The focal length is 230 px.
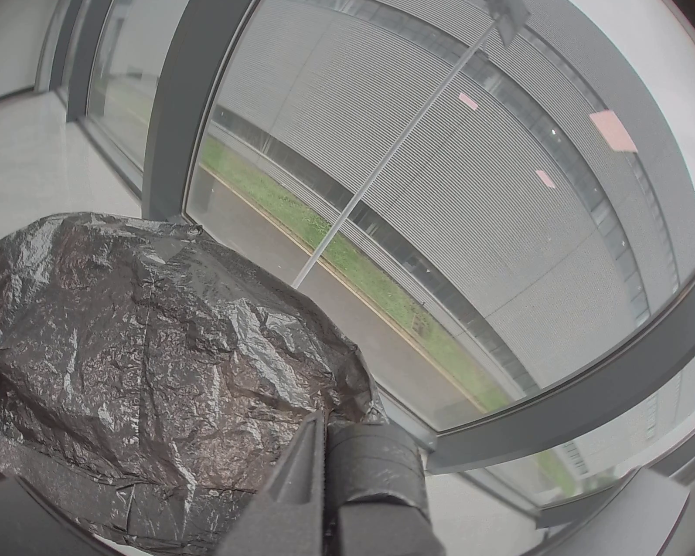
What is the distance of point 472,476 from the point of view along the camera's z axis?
0.72 meters

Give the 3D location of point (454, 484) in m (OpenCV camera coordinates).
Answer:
(0.489, 0.870, 0.696)

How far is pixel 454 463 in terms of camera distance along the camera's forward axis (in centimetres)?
63.1

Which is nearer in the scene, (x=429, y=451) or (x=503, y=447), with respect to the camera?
(x=503, y=447)

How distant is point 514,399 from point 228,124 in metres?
1.25

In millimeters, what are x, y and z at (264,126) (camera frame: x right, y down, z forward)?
(-213, -414, 522)

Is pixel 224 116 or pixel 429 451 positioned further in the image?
pixel 429 451

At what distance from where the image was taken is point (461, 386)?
659 millimetres

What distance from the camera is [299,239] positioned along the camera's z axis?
2.103 feet

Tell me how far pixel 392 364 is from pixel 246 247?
63.2cm

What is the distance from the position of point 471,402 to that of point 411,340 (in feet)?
1.14

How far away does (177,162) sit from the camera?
57.1 cm

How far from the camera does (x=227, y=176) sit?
629 millimetres

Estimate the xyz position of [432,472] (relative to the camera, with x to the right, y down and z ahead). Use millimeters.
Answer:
(355, 748, 677)

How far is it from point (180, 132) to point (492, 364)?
1156 millimetres

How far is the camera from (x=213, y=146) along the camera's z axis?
0.59 metres

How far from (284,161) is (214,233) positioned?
1.333 ft

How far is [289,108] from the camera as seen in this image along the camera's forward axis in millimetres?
488

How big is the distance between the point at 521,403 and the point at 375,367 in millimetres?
534

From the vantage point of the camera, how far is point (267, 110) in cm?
50.0

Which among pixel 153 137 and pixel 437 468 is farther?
pixel 437 468
